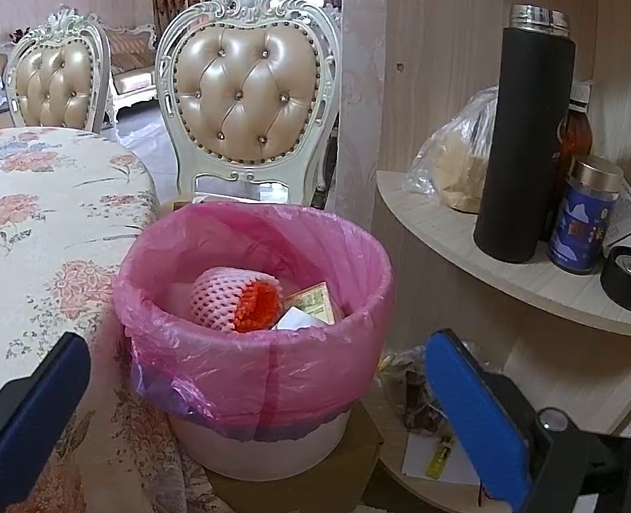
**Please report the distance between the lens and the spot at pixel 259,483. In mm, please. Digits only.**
378

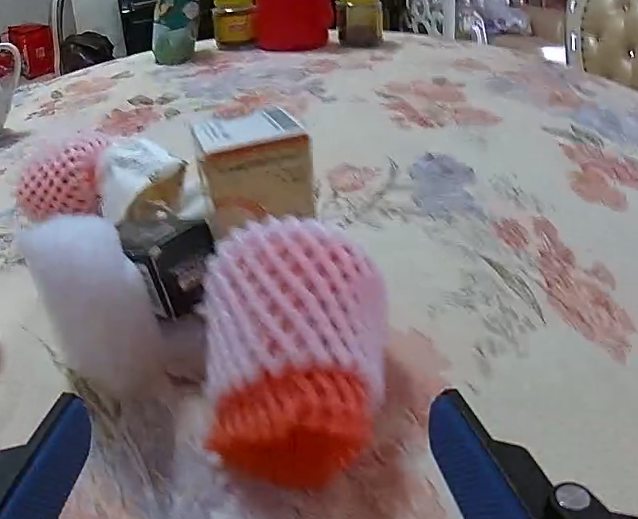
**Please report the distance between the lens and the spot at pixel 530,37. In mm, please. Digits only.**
2783

